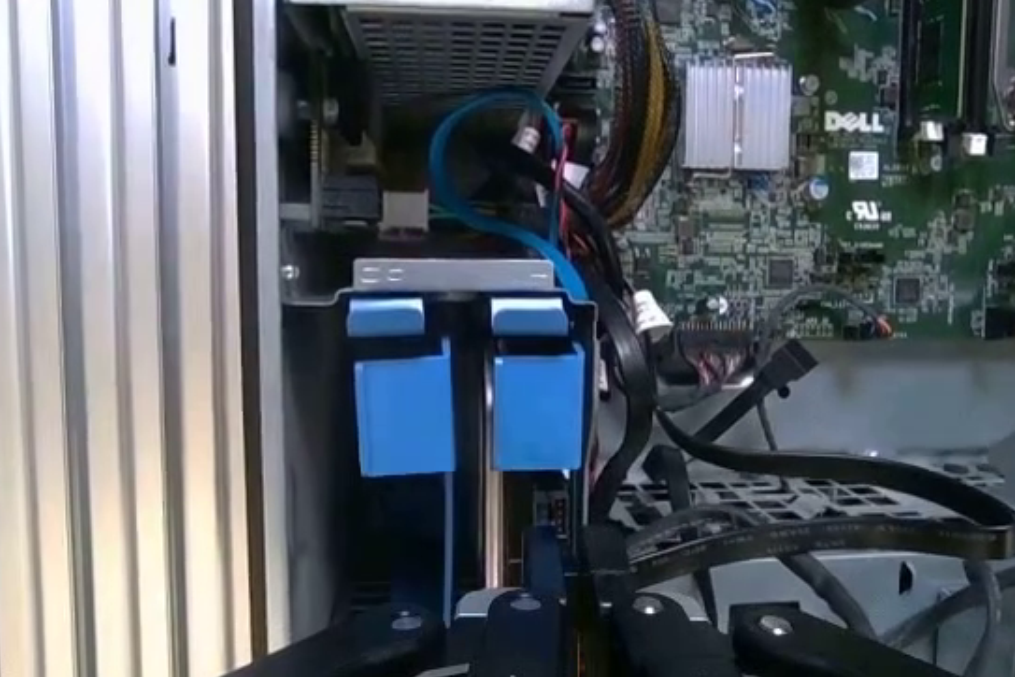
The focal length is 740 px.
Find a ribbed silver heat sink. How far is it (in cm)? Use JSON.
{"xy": [735, 118], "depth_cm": 29.5}
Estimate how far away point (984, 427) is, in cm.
33.8
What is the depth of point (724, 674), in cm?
9.2
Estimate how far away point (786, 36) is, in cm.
29.9
